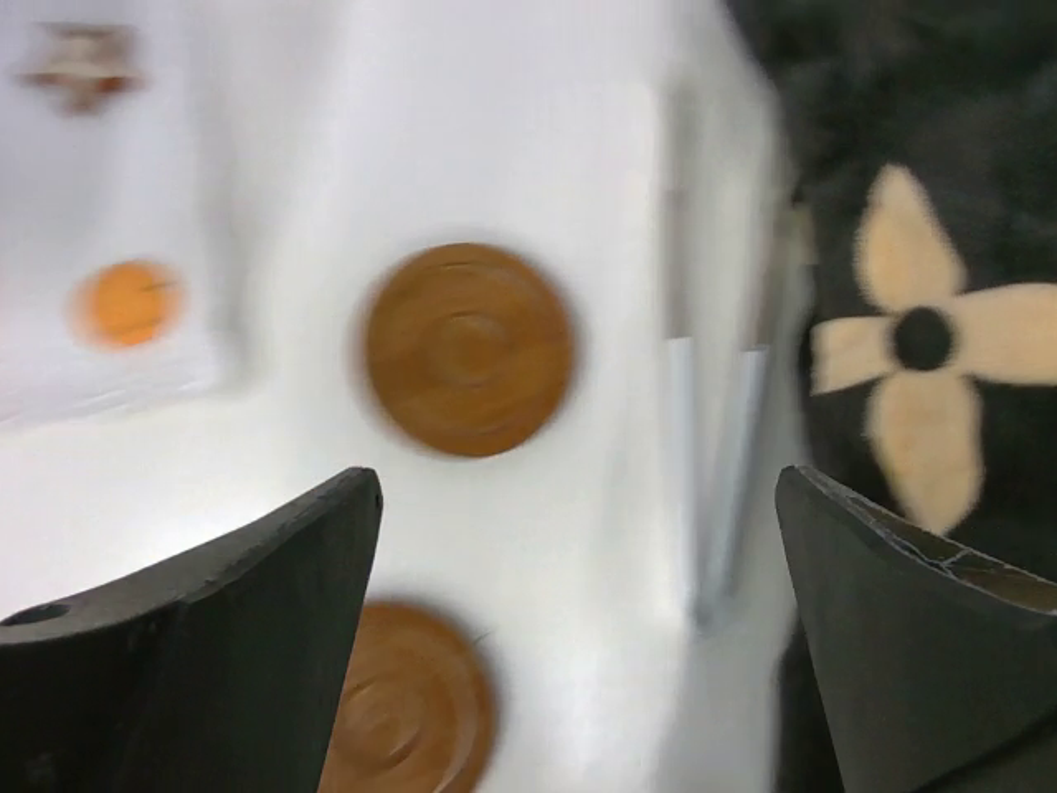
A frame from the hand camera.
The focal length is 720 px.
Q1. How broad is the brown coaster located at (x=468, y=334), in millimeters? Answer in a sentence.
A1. Measured across, the brown coaster located at (x=468, y=334) comes to 107 millimeters.

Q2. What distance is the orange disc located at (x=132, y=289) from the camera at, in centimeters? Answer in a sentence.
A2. The camera sees the orange disc located at (x=132, y=289) at a depth of 34.3 centimeters.

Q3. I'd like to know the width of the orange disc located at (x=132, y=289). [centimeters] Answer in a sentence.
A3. To fit around the orange disc located at (x=132, y=289), the fingers should spread 4.6 centimeters.

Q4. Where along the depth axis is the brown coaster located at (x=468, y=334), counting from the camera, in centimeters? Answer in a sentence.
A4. The camera is separated from the brown coaster located at (x=468, y=334) by 36.1 centimeters.

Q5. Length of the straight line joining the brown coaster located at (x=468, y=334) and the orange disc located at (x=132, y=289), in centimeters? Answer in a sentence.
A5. Measured in 3D, the distance from the brown coaster located at (x=468, y=334) to the orange disc located at (x=132, y=289) is 16.2 centimeters.

